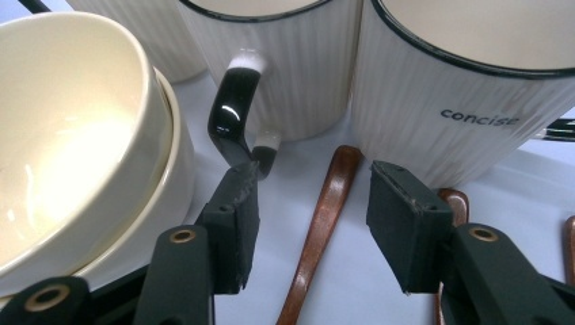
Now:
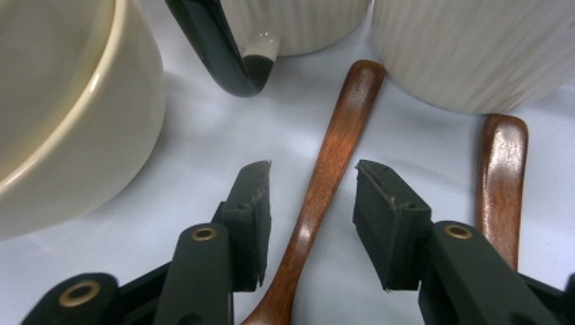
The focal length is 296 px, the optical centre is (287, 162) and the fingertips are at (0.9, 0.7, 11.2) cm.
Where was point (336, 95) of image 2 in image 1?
[324, 173]
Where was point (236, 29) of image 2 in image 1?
[250, 126]
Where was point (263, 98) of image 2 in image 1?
[269, 180]
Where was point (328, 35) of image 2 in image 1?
[317, 125]
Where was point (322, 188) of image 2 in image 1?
[314, 248]
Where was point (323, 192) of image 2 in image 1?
[315, 251]
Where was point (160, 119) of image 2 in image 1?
[192, 194]
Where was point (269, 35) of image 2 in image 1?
[273, 133]
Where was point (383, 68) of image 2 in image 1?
[359, 151]
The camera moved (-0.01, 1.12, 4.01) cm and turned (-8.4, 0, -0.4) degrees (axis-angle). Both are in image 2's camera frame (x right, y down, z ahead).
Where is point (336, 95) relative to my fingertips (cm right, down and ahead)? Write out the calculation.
Match in image 1: (324, 173)
Lens distortion: small
Without the rotation = (324, 173) rotated by (8.4, 0, 0.4) degrees = (324, 130)
Parallax in y = 130 - 95 = 35 px
Pixels from centre = 130 - 162 = -32 px
Depth = (focal length * move down - pixels from centre * move ahead) / parallax = (296 * 1.12 - (-32) * 4.01) / 35 = (331.52 - (-128.32)) / 35 = 459.84 / 35 = 13.1 cm
Right of the camera = (x - centre x) * depth / focal length = (336 - 287) * 13.1 / 296 = 2.2 cm
Down from the camera = (y - centre y) * depth / focal length = (95 - 162) * 13.1 / 296 = -3.0 cm
From the fingertips = (right, down, depth) - fingertips = (2.2, -3.0, 13.1) - (0.9, 0.7, 11.2) = (1.3, -3.7, 1.9) cm
Would the fingertips close on that exact spot? no
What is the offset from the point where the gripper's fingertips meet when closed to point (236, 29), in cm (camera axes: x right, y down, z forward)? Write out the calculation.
Match in image 1: (250, 126)
Lens distortion: small
Without the rotation = (250, 126) rotated by (8.4, 0, 0.4) degrees = (249, 81)
Parallax in y = 81 - 29 = 52 px
Pixels from centre = 81 - 162 = -81 px
Depth = (focal length * move down - pixels from centre * move ahead) / parallax = (296 * 1.12 - (-81) * 4.01) / 52 = (331.52 - (-324.81)) / 52 = 656.33 / 52 = 12.6 cm
Right of the camera = (x - centre x) * depth / focal length = (236 - 287) * 12.6 / 296 = -2.2 cm
Down from the camera = (y - centre y) * depth / focal length = (29 - 162) * 12.6 / 296 = -5.7 cm
From the fingertips = (right, down, depth) - fingertips = (-2.2, -5.7, 12.6) - (0.9, 0.7, 11.2) = (-3.1, -6.4, 1.4) cm
Would the fingertips close on that exact spot? no
